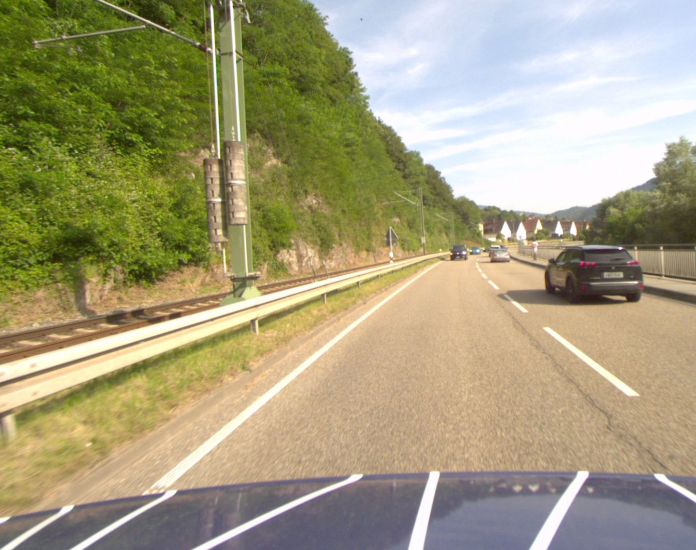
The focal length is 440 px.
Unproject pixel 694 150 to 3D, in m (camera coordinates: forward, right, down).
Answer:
(40.05, 37.00, -13.27)

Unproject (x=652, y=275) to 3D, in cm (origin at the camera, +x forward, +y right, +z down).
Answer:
(833, 654, 4)

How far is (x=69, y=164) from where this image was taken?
17.0 meters

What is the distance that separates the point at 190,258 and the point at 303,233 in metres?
14.4

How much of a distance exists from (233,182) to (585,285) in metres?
7.85

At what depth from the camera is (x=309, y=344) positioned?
26.3 feet

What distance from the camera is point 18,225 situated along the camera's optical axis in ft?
46.4

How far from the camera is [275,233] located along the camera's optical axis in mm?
28941

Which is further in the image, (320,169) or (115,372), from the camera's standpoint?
(320,169)

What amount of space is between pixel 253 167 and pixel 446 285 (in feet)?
61.2

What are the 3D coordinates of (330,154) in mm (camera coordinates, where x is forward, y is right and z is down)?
(40605, -1160, -11046)

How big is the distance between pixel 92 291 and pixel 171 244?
156 inches

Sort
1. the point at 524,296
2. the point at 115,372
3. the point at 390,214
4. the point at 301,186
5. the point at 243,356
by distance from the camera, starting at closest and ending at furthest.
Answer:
the point at 115,372 → the point at 243,356 → the point at 524,296 → the point at 301,186 → the point at 390,214

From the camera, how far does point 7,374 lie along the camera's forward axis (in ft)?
25.7

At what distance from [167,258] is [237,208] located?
11.2 meters

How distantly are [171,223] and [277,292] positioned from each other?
16.2ft

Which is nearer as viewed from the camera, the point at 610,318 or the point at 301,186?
the point at 610,318

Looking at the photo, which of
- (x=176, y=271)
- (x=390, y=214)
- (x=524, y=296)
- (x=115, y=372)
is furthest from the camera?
(x=390, y=214)

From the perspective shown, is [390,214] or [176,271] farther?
[390,214]

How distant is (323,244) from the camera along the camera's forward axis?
3654 cm

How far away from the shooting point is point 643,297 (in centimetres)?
835

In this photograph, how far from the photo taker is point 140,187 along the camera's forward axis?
19.3m

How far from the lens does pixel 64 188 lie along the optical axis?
16022 millimetres
